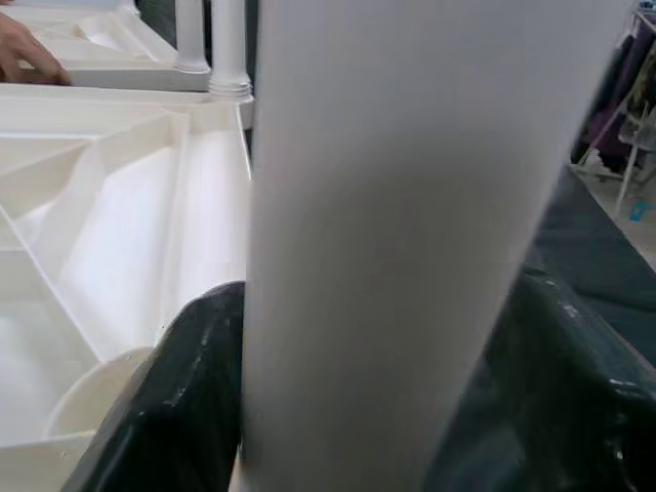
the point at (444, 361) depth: 0.06m
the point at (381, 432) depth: 0.06m
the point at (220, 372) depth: 0.07m
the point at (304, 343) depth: 0.06m
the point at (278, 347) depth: 0.06m
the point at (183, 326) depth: 0.07m
